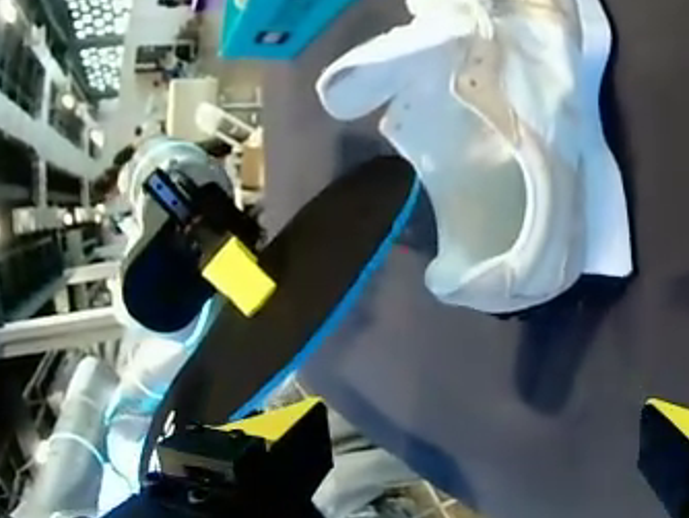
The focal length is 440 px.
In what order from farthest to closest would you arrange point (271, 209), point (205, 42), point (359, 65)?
point (205, 42)
point (271, 209)
point (359, 65)

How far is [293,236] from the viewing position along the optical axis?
231 millimetres

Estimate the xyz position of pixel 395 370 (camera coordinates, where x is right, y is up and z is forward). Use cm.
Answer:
(5.9, -13.9, 53.0)

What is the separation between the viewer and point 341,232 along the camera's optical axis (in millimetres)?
205

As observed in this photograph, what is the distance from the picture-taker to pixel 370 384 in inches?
23.81

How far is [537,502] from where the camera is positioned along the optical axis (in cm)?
33.1

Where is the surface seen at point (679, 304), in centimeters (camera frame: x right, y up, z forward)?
(19.4, -2.9, 19.8)

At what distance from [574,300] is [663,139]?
0.130 metres

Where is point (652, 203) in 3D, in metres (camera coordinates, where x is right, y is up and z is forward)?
(0.180, 0.034, 0.208)

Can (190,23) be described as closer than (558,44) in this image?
No

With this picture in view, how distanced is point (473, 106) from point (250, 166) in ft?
7.258

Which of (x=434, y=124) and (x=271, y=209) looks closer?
(x=434, y=124)

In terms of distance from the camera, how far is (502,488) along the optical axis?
37.5cm

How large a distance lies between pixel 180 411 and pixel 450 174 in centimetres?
20.7

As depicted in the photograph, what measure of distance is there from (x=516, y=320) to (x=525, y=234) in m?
0.151

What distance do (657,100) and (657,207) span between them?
67 millimetres

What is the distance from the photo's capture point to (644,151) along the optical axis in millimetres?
208

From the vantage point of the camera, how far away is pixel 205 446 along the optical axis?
75 mm

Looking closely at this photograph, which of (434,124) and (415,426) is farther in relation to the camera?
(415,426)

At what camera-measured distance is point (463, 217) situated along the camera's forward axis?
0.836 feet

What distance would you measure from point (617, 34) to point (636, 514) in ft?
1.160

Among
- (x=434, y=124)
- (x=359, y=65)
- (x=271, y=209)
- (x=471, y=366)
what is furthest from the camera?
(x=271, y=209)

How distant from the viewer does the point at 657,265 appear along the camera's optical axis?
21.0 cm
